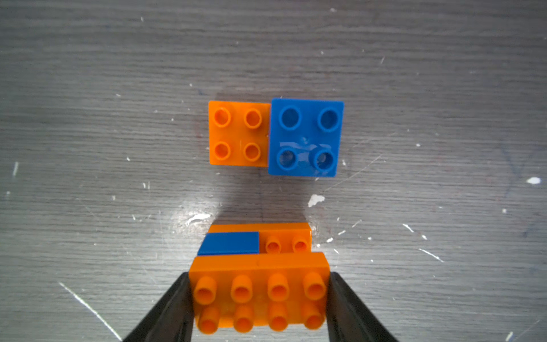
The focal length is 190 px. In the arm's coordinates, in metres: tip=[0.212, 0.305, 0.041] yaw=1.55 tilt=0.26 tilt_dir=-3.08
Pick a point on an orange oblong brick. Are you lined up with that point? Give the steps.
Orange oblong brick: pixel (260, 264)
Going straight down, the gripper lands at: (266, 281)
Error right in the picture ≈ -0.003 m
Error up in the picture ≈ 0.015 m
Picture right, in the arm's axes = (cos(yaw), sin(yaw)) = (cos(1.55), sin(1.55)) = (0.021, 1.000)
Picture up, in the arm's axes = (-sin(yaw), cos(yaw)) = (-1.000, 0.021)
Move = error right × picture right + error up × picture up = -0.003 × (0.021, 1.000) + 0.015 × (-1.000, 0.021) = (-0.015, -0.003) m
Target = tip + move = (0.212, 0.305) + (-0.015, -0.003) = (0.197, 0.302) m
Length of the move = √((-0.015)² + (-0.003)²) = 0.015 m
Lined up (within 0.02 m)? 0.015 < 0.02, so yes
